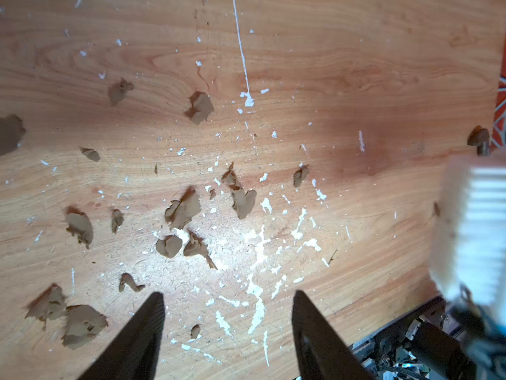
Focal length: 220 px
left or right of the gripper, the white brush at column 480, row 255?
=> Right.
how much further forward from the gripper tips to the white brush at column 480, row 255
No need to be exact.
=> 3 centimetres.
